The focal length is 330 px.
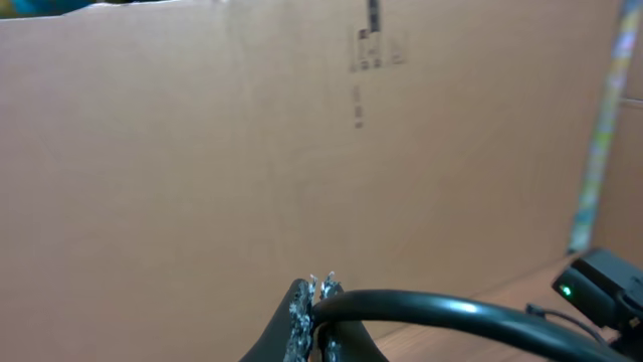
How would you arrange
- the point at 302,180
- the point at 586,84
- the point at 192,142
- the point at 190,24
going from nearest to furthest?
the point at 190,24 → the point at 192,142 → the point at 302,180 → the point at 586,84

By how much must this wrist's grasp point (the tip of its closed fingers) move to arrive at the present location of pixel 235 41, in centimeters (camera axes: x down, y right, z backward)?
(-24.1, -12.8, -38.6)

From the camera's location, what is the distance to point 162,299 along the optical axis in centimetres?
57.1

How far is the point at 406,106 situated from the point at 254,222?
35.5 cm

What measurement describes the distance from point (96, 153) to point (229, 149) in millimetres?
186

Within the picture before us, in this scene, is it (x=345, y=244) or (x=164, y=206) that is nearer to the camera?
(x=164, y=206)

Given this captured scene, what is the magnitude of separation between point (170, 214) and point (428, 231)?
0.533 meters

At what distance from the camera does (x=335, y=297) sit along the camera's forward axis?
2.87 inches

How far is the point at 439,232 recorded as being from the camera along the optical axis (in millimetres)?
750

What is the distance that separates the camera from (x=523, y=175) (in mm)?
785

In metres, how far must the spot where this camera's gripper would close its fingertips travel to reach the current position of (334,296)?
0.022

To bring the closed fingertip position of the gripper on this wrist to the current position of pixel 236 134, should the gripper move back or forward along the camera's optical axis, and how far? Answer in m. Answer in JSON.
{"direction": "forward", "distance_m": 0.431}

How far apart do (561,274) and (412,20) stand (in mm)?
448

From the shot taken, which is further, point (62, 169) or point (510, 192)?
point (510, 192)

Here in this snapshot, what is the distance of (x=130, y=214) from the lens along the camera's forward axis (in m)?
0.509

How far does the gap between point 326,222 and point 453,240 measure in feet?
1.109

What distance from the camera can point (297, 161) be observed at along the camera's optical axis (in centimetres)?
57.7

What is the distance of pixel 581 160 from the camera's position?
2.766ft

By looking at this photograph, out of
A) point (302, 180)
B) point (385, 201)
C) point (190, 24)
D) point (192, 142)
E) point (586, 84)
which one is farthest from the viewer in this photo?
point (586, 84)

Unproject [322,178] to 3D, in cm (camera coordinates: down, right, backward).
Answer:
(-0.6, -0.1, -60.4)

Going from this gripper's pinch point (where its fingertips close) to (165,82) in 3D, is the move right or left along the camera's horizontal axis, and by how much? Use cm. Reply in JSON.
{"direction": "left", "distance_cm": 22.6}

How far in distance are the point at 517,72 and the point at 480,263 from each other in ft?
1.527

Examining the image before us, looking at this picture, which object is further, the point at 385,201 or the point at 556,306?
the point at 556,306

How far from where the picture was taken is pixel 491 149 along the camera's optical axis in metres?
0.724

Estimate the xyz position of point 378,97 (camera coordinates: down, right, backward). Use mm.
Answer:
(-153, 100, -590)

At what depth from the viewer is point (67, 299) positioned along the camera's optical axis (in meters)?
0.516

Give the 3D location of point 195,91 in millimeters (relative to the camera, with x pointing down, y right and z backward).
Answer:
(-135, -190, -485)
